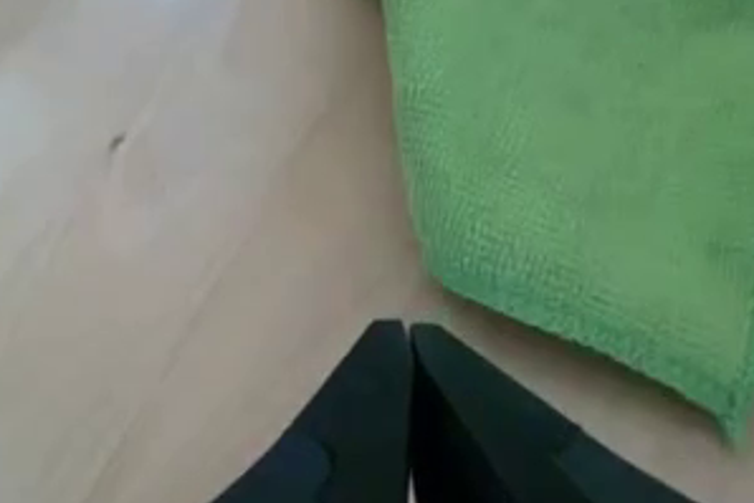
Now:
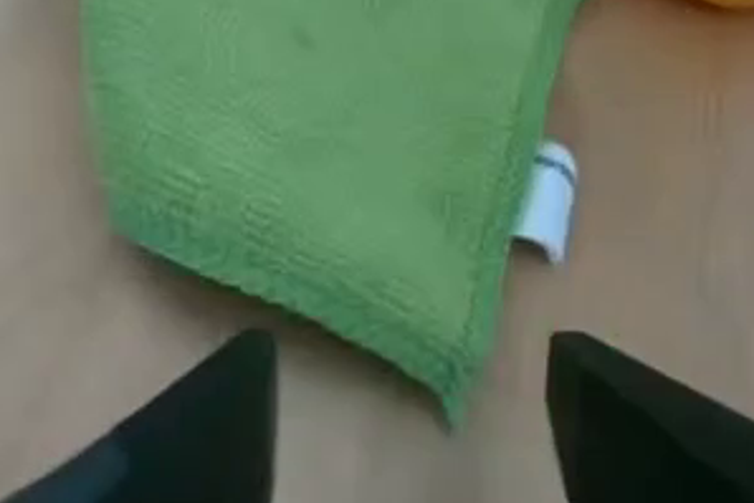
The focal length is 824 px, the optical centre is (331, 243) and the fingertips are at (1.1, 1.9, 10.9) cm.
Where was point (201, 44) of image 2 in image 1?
[493, 119]
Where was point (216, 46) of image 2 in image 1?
[506, 120]
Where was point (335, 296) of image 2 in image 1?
[622, 334]
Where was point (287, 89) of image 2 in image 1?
[569, 152]
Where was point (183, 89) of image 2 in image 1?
[481, 160]
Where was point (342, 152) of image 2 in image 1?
[623, 207]
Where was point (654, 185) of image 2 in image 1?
out of view
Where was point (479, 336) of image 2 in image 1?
out of view
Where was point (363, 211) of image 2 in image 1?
[645, 257]
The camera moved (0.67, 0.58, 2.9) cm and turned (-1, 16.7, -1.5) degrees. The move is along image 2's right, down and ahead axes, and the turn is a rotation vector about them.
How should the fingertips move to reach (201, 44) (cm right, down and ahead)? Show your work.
Same point in image 1: (493, 119)
Lens distortion: small
With the camera's turn undone = (493, 119) rotated by (1, -16.7, 1.5) degrees = (254, 107)
Shift in y = 107 - 44 = 63 px
Pixels from centre = 107 - 243 = -136 px
Depth = (focal length · move down - pixels from centre · move ahead) / shift = (824 · 0.58 - (-136) · 2.9) / 63 = (477.92 - (-394.4)) / 63 = 872.32 / 63 = 13.8 cm
Right of the camera = (x - centre x) · depth / focal length = (201 - 331) · 13.8 / 824 = -2.2 cm
Down from the camera = (y - centre y) · depth / focal length = (44 - 243) · 13.8 / 824 = -3.3 cm
From the fingertips = (right, down, depth) - fingertips = (-2.2, -3.3, 13.8) - (1.1, 1.9, 10.9) = (-3.3, -5.2, 2.9) cm
Would the fingertips close on that exact spot? no
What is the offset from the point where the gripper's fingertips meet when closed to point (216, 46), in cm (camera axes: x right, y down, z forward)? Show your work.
Same point in image 1: (506, 120)
Lens distortion: small
With the camera's turn undone = (506, 120) rotated by (1, -16.7, 1.5) degrees = (267, 109)
Shift in y = 109 - 46 = 63 px
Pixels from centre = 109 - 243 = -134 px
Depth = (focal length · move down - pixels from centre · move ahead) / shift = (824 · 0.58 - (-134) · 2.9) / 63 = (477.92 - (-388.6)) / 63 = 866.52 / 63 = 13.8 cm
Right of the camera = (x - centre x) · depth / focal length = (216 - 331) · 13.8 / 824 = -1.9 cm
Down from the camera = (y - centre y) · depth / focal length = (46 - 243) · 13.8 / 824 = -3.3 cm
From the fingertips = (right, down, depth) - fingertips = (-1.9, -3.3, 13.8) - (1.1, 1.9, 10.9) = (-3.0, -5.2, 2.9) cm
Would the fingertips close on that exact spot? no
